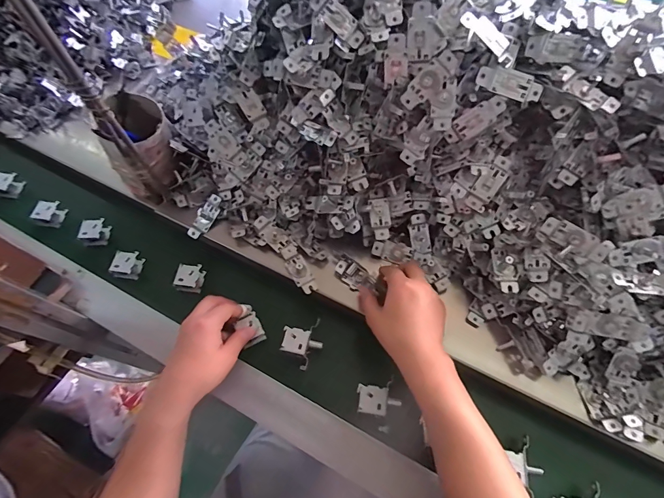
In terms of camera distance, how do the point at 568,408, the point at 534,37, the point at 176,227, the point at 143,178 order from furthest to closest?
the point at 176,227, the point at 143,178, the point at 568,408, the point at 534,37

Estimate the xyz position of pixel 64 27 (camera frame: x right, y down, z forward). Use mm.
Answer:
(-470, -390, 648)

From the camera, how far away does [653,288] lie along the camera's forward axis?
0.356 metres

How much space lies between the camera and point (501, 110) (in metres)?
0.376

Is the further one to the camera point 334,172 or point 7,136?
point 7,136

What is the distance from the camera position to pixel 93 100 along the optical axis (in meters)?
0.369

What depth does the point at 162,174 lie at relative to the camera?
1.601 feet

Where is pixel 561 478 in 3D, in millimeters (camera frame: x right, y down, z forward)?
(257, 257, 413)

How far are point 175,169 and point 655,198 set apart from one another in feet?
1.832

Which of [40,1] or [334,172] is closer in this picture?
[334,172]

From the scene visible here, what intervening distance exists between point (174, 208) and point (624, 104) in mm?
537

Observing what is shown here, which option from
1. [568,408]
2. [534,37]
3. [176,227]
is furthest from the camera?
[176,227]

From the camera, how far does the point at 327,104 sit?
1.325 feet

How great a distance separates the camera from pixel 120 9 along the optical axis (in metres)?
0.673

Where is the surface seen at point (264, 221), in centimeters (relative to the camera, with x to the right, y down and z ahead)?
(-8.8, -3.6, 48.1)

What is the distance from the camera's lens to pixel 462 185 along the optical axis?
1.376 feet

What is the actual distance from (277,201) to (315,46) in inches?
7.45

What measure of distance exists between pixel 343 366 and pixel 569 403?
27.0 centimetres

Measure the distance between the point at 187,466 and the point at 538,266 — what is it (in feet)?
3.422

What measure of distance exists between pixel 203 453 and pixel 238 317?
2.605ft

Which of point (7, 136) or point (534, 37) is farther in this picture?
point (7, 136)

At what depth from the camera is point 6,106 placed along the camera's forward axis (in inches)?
24.13

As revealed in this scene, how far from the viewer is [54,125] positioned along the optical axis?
61.2 cm
